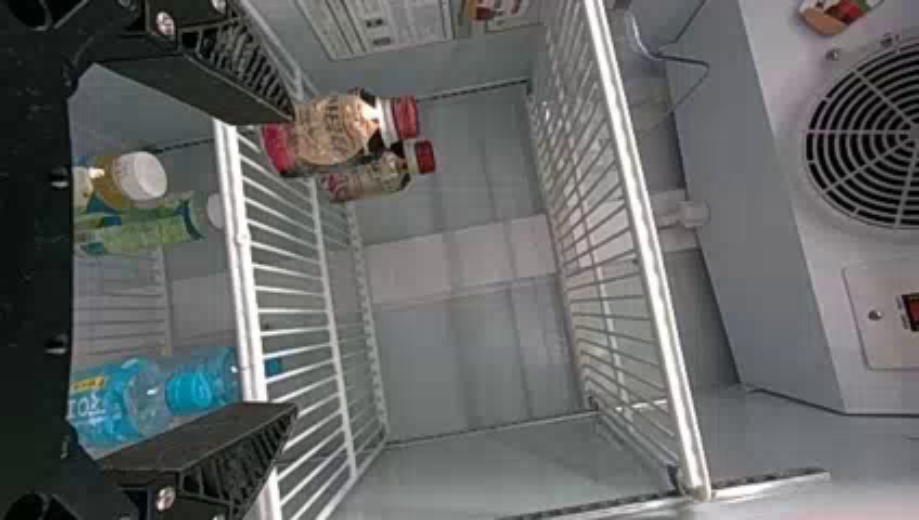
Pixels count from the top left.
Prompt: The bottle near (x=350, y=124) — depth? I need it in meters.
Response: ~0.383 m

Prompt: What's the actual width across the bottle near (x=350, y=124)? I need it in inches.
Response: ~2.4 in

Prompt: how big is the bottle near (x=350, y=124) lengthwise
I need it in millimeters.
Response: ~127 mm

